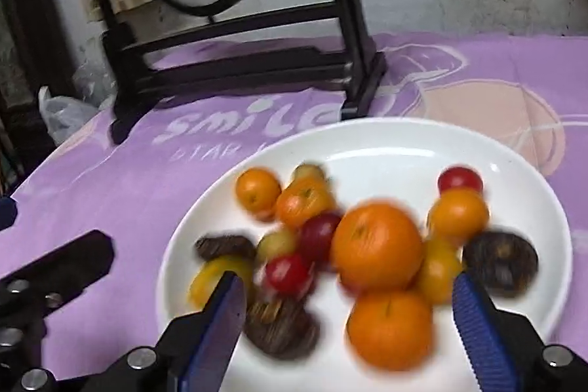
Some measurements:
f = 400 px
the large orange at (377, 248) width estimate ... 0.045 m
